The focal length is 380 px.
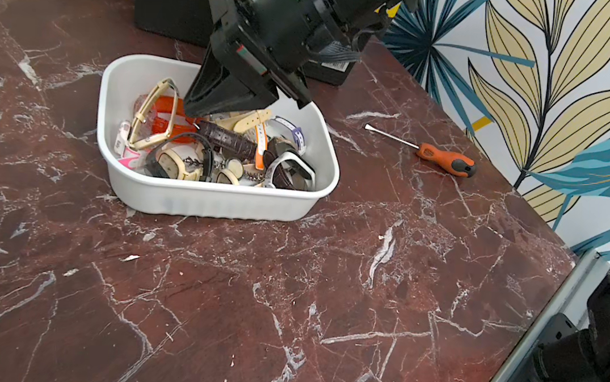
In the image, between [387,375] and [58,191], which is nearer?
[58,191]

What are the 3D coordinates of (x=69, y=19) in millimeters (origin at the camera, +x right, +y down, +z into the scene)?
(-302, -203, 496)

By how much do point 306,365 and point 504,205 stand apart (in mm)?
476

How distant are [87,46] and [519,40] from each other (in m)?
0.680

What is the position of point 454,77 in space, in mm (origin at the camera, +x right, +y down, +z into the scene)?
(294, -206, 795)

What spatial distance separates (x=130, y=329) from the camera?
0.306 meters

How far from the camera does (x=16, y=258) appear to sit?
303 millimetres

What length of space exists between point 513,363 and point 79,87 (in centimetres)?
59.9

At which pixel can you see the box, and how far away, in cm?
[216, 198], 37.1 cm

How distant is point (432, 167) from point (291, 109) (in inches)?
10.76

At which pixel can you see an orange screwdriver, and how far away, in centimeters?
[446,162], 63.1 centimeters

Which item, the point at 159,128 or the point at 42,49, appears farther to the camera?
the point at 42,49

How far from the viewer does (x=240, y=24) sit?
0.901ft

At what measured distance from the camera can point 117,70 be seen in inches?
15.01

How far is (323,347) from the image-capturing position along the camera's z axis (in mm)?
369

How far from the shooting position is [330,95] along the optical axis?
2.101 feet

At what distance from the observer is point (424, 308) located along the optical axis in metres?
0.453

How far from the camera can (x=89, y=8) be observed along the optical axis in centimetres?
52.6
